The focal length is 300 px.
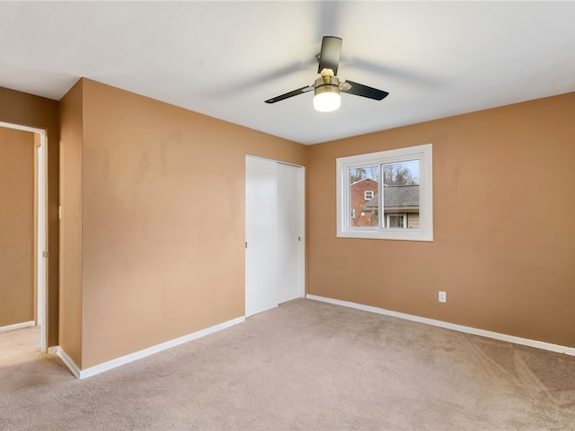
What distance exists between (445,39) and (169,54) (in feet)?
6.07

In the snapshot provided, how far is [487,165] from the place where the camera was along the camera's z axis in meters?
3.21

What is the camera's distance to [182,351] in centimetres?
289

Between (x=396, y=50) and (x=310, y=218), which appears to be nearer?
(x=396, y=50)

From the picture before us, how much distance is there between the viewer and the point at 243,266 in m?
3.79

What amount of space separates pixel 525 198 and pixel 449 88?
136 cm

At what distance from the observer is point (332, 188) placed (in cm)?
453

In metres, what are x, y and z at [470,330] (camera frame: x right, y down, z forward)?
(1.99, 1.25, 3.30)

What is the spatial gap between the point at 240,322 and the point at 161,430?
1870 millimetres

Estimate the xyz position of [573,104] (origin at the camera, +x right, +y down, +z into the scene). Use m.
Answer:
(2.60, -1.01, 2.76)

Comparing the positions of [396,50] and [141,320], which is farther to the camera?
[141,320]

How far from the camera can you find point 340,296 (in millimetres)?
4410

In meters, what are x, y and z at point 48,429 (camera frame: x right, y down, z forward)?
(-1.46, 1.30, 1.84)

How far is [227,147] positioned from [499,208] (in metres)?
3.04

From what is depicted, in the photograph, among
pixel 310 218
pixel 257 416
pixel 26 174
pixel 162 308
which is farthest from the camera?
pixel 310 218

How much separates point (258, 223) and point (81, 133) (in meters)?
2.23

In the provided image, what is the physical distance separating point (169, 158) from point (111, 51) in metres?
1.10

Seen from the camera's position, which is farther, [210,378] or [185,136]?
[185,136]

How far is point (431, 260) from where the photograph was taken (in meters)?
3.59

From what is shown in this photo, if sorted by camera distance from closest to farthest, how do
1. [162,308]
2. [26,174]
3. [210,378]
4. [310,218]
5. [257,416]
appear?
[257,416]
[210,378]
[162,308]
[26,174]
[310,218]

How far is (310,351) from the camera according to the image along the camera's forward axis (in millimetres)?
2895

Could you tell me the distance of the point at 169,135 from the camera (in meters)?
3.03

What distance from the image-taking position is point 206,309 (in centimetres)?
332
